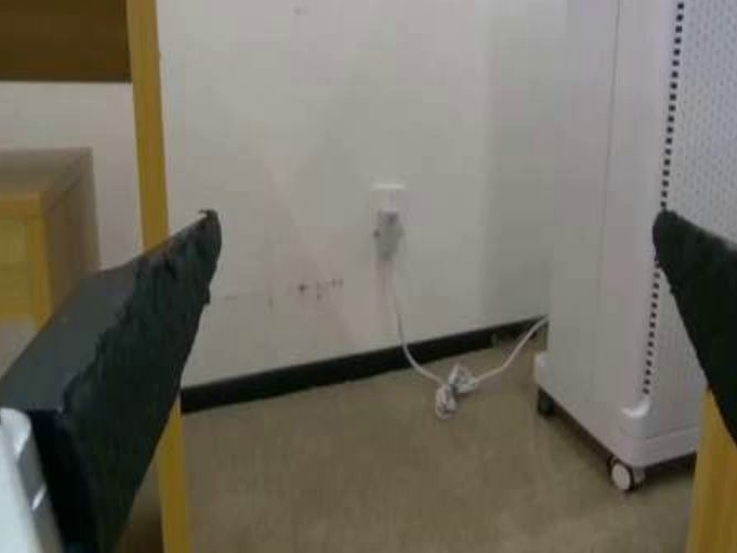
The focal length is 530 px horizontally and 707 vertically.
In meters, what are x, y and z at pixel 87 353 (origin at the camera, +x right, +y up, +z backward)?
(-0.040, -0.008, -0.079)

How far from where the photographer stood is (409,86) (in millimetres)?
1318

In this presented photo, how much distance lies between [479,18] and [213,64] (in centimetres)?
68.0

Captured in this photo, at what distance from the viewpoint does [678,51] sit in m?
0.83

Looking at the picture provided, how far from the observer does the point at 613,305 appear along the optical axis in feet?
3.27

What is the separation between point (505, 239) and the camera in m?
1.51

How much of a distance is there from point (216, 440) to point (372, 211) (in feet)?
1.77

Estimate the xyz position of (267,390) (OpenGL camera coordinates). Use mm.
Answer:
(-245, -207, -1326)

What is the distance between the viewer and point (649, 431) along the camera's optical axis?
3.202 ft

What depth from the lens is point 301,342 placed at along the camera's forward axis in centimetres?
133.7

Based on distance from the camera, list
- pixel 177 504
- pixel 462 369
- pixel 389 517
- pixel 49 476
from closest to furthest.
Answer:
pixel 49 476
pixel 177 504
pixel 389 517
pixel 462 369

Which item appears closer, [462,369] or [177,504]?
[177,504]

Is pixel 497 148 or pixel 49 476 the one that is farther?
pixel 497 148

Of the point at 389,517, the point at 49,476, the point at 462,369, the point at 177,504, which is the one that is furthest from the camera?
the point at 462,369

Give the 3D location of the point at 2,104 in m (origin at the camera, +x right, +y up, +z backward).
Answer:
(-0.711, 0.252, -1.052)

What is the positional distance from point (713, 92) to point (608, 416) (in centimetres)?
49.1

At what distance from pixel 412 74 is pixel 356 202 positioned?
0.28 meters

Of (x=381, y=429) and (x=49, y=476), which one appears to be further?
(x=381, y=429)

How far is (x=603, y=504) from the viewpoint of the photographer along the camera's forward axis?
996mm

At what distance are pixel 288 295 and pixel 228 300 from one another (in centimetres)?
14.0

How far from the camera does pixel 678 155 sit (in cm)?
87.3

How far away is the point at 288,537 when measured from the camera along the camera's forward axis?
93.9cm

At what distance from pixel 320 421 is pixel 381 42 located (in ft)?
2.27
